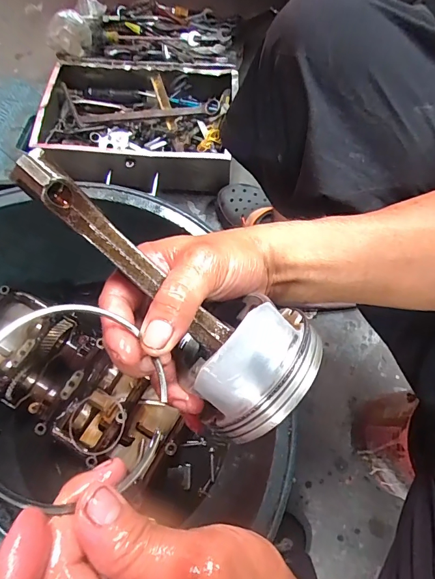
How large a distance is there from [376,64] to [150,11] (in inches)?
31.17

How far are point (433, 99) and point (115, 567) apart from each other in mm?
352

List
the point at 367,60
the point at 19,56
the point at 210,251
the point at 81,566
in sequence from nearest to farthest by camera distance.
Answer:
the point at 81,566 < the point at 210,251 < the point at 367,60 < the point at 19,56

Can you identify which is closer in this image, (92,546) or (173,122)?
(92,546)

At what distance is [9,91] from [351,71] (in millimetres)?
858

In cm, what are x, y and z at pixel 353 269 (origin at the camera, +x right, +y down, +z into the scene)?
(9.8, -1.5, 27.4)

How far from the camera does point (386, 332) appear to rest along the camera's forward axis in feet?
1.261

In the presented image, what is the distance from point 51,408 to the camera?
24.32 inches

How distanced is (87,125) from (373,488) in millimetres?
906

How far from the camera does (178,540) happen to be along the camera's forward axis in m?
0.152

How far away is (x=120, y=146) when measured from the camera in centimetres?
77.7

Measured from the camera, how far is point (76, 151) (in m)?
0.737

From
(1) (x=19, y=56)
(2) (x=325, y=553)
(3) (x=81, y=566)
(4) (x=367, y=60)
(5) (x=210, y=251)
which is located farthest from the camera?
(1) (x=19, y=56)

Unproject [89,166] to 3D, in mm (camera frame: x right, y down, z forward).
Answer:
(-257, -248, 763)

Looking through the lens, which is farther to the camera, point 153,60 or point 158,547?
point 153,60

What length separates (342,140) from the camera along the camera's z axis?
1.006 ft

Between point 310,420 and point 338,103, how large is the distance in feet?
1.753

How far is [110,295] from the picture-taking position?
21.8cm

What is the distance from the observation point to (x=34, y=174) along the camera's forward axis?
0.608 ft

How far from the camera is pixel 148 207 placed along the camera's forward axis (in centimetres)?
52.2

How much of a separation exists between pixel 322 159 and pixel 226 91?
58.6 cm

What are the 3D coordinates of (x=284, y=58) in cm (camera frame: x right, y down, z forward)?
(5.3, -18.1, 29.8)

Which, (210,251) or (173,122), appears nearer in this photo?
(210,251)
